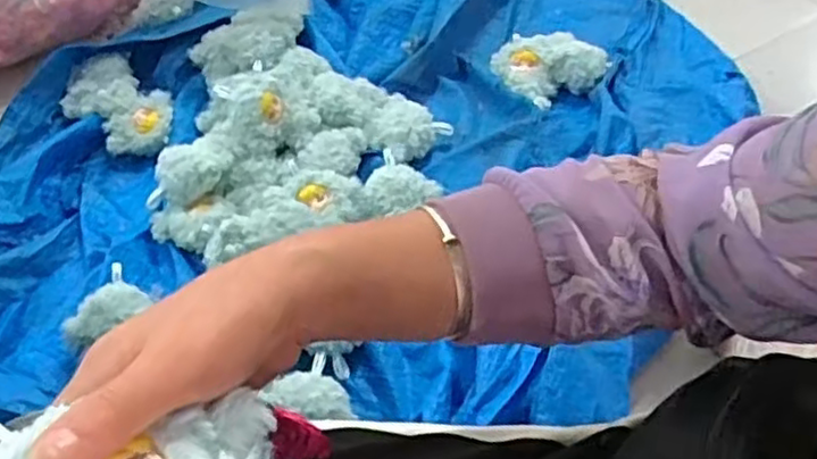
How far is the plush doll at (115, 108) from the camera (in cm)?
120.2
